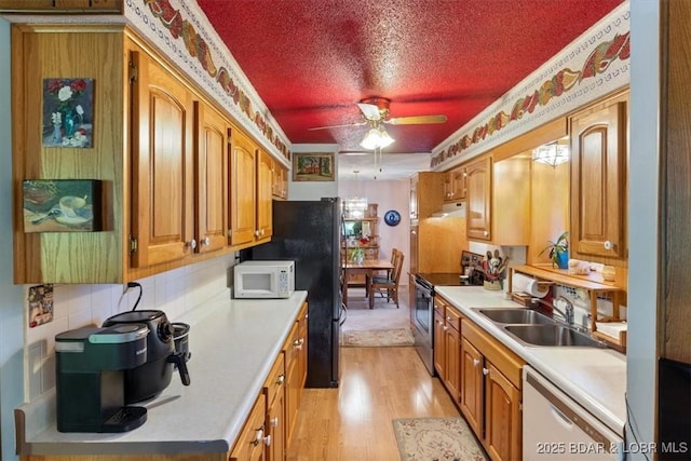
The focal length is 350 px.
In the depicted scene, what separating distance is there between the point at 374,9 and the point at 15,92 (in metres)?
1.32

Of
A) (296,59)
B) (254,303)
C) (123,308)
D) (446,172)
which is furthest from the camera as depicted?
(446,172)

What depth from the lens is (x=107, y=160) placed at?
3.49 feet

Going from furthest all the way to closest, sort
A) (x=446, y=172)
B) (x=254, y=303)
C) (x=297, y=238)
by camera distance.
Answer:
(x=446, y=172) → (x=297, y=238) → (x=254, y=303)

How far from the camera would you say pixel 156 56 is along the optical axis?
123cm

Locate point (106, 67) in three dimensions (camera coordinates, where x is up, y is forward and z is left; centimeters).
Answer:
(49, 106, 72)

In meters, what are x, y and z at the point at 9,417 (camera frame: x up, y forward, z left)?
(-0.54, 1.01, 0.97)

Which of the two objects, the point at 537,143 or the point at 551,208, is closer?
the point at 537,143

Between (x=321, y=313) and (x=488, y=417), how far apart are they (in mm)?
1603

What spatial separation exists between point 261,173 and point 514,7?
2008mm

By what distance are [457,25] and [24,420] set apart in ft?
7.25

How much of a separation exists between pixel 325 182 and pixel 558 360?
10.5ft

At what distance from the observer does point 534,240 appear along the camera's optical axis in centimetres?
280

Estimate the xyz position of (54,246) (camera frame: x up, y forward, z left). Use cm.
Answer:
(-5, 106, 88)

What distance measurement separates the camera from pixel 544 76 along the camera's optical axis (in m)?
2.08

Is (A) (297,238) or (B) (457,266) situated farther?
(B) (457,266)

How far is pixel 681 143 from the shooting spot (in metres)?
0.73

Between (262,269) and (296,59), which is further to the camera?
(262,269)

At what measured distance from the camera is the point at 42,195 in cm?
103

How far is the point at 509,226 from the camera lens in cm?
281

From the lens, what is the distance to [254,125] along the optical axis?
255 cm

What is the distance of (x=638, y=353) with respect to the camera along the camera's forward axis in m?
0.85

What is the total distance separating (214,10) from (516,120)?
1.99 m
